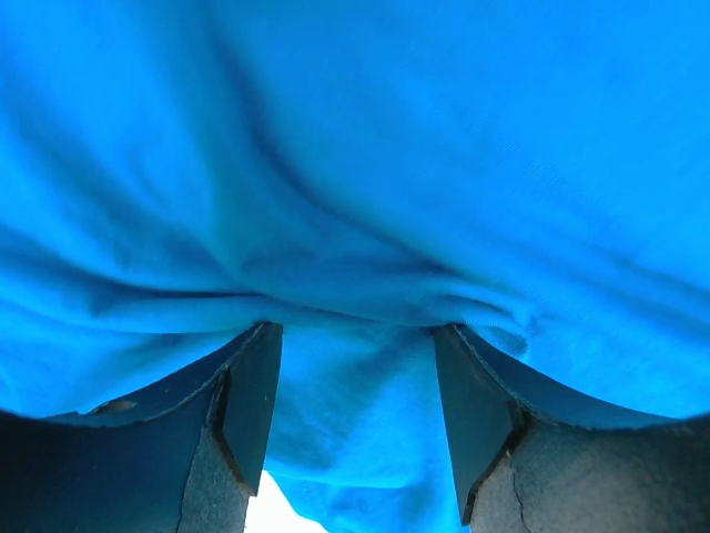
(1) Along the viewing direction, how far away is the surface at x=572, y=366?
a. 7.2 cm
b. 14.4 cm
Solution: b
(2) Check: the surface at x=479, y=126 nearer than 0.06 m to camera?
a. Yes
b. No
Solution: b
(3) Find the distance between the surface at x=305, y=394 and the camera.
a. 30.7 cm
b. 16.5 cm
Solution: b
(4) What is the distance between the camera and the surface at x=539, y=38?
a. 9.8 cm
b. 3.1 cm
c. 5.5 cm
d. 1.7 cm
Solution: a
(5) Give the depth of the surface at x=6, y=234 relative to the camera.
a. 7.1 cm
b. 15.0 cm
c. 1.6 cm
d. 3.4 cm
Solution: b
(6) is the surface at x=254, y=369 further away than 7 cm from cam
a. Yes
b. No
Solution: a
